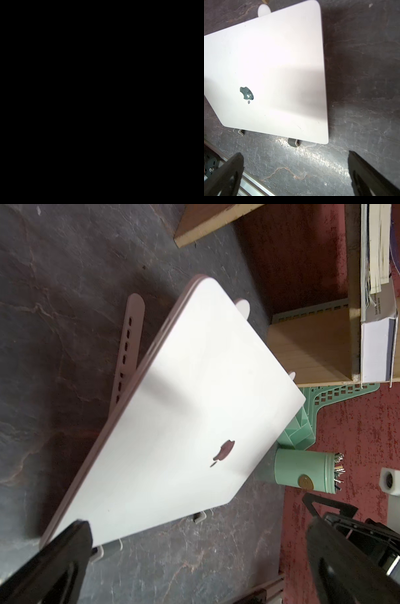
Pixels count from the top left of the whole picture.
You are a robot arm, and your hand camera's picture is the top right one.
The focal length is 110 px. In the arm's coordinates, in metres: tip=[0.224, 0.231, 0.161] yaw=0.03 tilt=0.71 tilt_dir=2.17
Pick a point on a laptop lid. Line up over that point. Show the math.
Laptop lid: pixel (258, 68)
Where the gripper would land: (321, 133)
Offset right in the image ≈ -0.088 m
Offset up in the image ≈ 0.104 m
Image right, in the arm's axes = (cos(yaw), sin(yaw)) = (cos(0.03), sin(0.03)) = (1.000, 0.030)
Image up, in the arm's axes = (-sin(yaw), cos(yaw)) = (-0.030, 1.000)
Move = offset right × image right + offset up × image up = -0.088 × (1.000, 0.030) + 0.104 × (-0.030, 1.000) = (-0.091, 0.101) m
New position = tip + move = (0.224, 0.231) + (-0.091, 0.101) = (0.133, 0.332) m
Length of the move = √((-0.091)² + 0.101²) = 0.136 m
Lined up before moving (within 0.02 m)? 0.136 ≥ 0.02, so no
